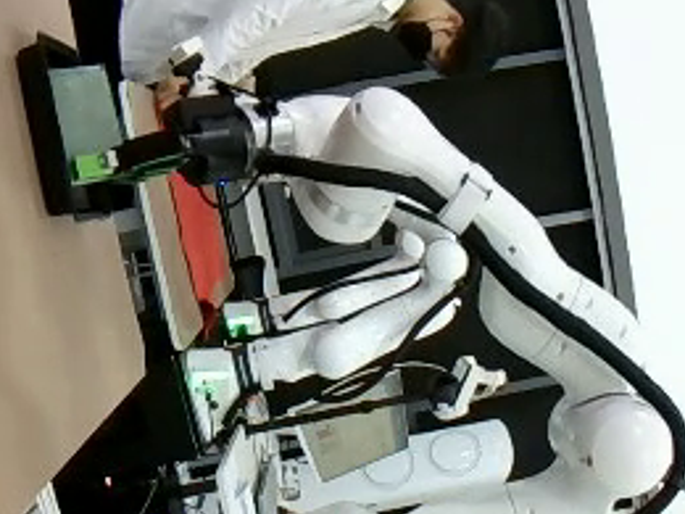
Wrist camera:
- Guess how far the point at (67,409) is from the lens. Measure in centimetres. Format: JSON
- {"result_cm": 80.5}
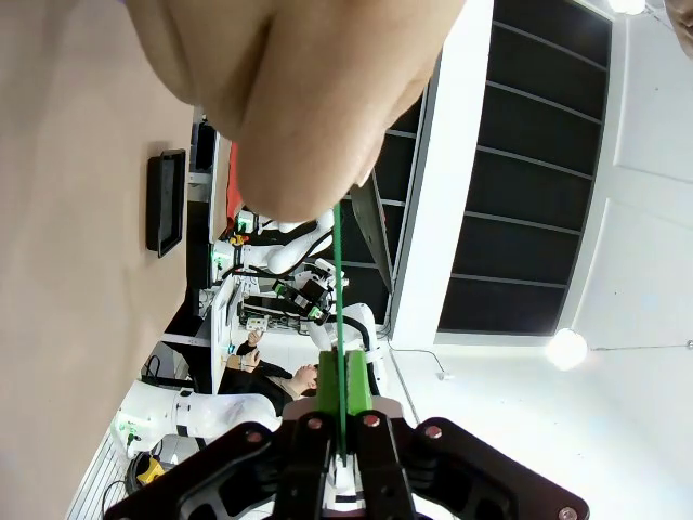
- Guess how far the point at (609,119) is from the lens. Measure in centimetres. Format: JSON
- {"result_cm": 439.1}
